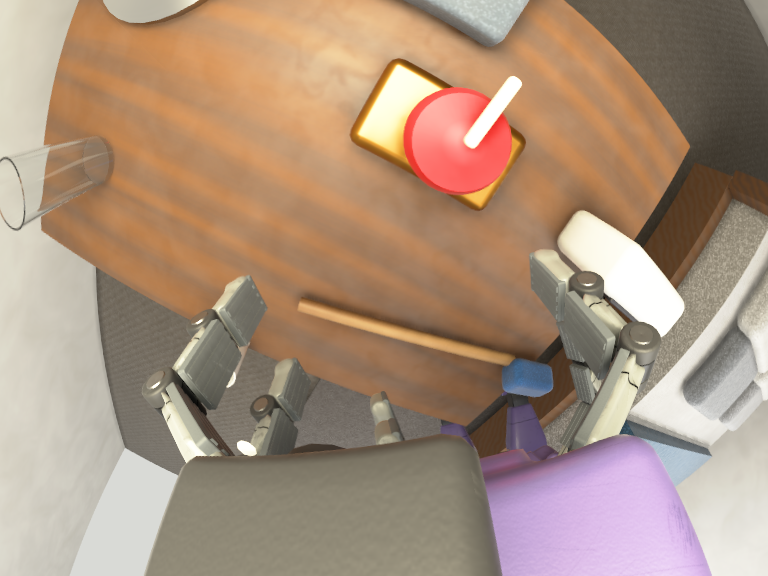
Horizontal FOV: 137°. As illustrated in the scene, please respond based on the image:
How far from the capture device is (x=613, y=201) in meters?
0.274

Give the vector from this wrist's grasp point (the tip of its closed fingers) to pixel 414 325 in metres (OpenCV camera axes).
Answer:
(0.025, 0.033, 0.196)

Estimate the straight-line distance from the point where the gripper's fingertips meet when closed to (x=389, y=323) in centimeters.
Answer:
18.7

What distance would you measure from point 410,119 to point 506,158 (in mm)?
62

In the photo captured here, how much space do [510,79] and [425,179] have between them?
0.258 ft

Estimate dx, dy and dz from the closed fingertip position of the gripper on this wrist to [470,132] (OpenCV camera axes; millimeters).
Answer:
(38, -91, 0)

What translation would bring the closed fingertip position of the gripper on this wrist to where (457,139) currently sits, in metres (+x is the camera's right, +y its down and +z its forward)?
(0.032, -0.089, 0.006)

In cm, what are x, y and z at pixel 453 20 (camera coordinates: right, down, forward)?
(5.3, -20.5, 18.3)

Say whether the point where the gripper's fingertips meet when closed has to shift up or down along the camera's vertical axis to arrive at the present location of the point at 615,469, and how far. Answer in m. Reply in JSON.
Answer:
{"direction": "down", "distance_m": 0.016}

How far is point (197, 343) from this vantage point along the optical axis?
0.331 feet

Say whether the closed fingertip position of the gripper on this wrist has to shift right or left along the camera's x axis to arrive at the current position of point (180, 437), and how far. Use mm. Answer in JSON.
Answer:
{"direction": "left", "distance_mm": 63}

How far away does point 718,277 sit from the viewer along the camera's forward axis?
0.709 meters

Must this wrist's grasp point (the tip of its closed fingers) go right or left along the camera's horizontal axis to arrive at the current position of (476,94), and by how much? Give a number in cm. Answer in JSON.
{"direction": "right", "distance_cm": 4.4}

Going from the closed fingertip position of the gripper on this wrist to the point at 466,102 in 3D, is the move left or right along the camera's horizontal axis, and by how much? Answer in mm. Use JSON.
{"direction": "right", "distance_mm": 38}

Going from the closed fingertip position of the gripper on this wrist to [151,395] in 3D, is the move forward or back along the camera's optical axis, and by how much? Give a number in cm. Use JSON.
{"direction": "back", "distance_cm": 7.4}

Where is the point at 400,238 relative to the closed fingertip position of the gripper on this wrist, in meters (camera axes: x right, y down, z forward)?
(0.007, -0.054, 0.145)

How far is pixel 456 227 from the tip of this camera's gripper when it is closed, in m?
0.165

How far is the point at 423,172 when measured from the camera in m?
0.179

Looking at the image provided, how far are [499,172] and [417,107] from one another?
0.205 ft

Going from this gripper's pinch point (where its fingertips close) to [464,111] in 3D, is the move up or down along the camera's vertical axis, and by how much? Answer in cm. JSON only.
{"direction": "up", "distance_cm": 10.6}
